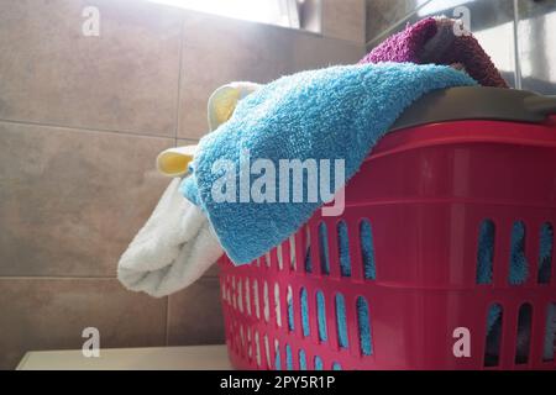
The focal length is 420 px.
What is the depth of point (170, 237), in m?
0.58
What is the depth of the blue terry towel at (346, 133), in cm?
30.6
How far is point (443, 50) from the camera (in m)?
0.39
